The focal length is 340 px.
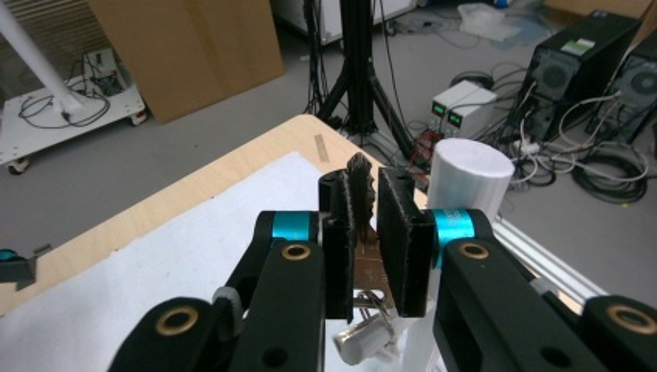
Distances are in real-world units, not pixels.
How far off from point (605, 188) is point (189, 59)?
182.9cm

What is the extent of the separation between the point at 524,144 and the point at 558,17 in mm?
1309

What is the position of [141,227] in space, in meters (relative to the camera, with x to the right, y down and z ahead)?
(-0.255, 0.057, 0.458)

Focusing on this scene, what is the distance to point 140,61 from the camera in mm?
1529

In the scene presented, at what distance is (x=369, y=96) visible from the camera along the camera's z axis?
137.2 cm

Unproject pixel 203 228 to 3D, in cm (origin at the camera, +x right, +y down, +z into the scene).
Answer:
(-15.5, 5.4, 41.9)

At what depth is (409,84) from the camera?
71.03 inches

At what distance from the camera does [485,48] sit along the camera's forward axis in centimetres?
196.7

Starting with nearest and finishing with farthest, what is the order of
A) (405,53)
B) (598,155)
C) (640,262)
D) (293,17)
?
(640,262), (598,155), (405,53), (293,17)

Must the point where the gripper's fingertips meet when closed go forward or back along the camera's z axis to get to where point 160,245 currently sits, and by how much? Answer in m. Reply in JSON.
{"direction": "forward", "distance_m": 0.295}

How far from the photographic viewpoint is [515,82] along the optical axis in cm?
171.0

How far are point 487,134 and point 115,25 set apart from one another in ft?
5.33

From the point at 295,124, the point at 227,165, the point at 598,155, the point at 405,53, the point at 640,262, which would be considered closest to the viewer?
the point at 227,165

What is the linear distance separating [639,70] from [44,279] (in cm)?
166.8

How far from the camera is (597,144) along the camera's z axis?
50.40 inches

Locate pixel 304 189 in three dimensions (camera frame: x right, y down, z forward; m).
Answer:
(-0.031, 0.006, 0.443)

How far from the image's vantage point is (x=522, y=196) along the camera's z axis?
1.21 m

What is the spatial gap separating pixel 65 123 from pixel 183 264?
5.911ft

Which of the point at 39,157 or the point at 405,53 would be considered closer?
the point at 39,157

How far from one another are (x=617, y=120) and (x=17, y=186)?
255.4 cm

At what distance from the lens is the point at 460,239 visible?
72 millimetres

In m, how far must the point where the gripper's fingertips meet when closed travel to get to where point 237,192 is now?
0.37

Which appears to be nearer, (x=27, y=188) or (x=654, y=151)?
(x=654, y=151)

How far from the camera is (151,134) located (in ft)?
5.63

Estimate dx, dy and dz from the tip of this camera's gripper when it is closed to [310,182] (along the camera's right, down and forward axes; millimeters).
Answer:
(-32, -11, 339)

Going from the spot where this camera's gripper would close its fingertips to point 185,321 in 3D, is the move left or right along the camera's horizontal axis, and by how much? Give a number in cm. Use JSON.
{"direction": "left", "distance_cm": 3.2}

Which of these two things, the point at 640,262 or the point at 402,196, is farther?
the point at 640,262
